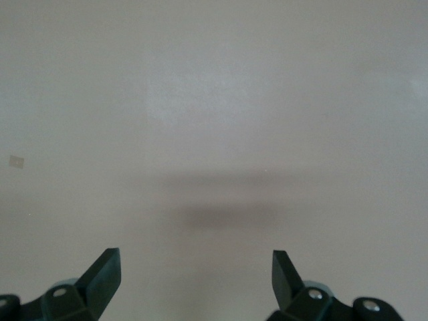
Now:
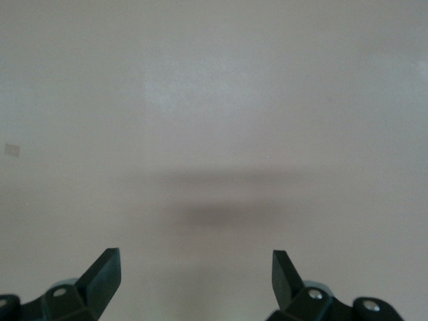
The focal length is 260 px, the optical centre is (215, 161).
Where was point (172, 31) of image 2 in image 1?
[174, 48]
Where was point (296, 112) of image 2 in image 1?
[294, 128]
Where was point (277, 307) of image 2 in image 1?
on the gripper
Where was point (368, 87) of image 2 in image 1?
[363, 104]
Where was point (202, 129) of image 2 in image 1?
[202, 143]
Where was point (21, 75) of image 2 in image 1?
[26, 89]
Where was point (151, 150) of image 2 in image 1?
[152, 163]
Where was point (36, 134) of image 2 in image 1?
[40, 146]
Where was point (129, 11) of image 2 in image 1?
[133, 29]
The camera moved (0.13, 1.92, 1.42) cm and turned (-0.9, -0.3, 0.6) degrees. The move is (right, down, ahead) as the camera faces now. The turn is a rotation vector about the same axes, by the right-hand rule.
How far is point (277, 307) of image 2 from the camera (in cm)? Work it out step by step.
Match in image 1: it moves with the camera, so can't triangulate
Estimated depth ≈ 58.2 cm
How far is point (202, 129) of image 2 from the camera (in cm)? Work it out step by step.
Match in image 1: (202, 143)
Lens distortion: small
With the camera's turn undone = (202, 143) rotated by (0.9, 0.3, -0.6) degrees = (203, 139)
Disparity in y = 139 - 129 = 10 px
Pixels from centre = 139 - 161 = -22 px
Depth = (focal length × move down - pixels from centre × move ahead) / disparity = (260 × 1.92 - (-22) × 1.42) / 10 = (499.2 - (-31.24)) / 10 = 530.44 / 10 = 53.0 cm
